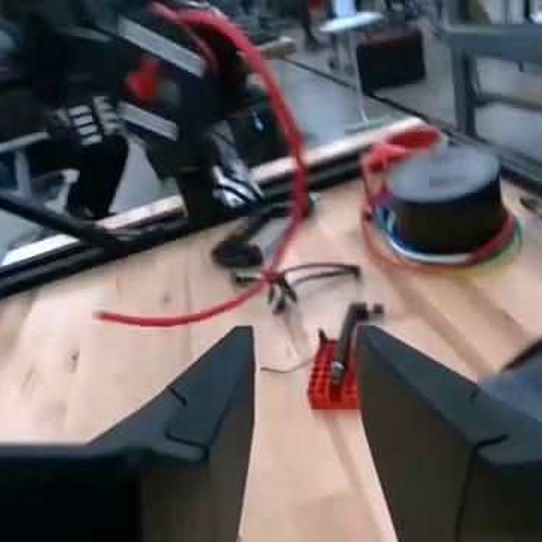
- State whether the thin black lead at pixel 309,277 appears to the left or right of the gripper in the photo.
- Right.
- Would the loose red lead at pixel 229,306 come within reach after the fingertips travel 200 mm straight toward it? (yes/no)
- No.
